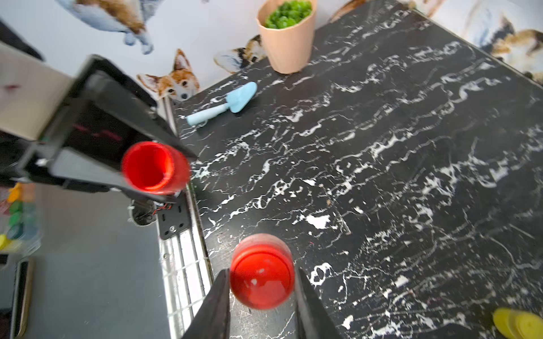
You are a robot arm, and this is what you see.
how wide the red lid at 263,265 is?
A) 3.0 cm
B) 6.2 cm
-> A)
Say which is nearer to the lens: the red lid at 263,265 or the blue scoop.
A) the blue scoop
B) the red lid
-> B)
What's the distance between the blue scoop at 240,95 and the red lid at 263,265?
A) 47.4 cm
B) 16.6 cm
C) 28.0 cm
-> A)
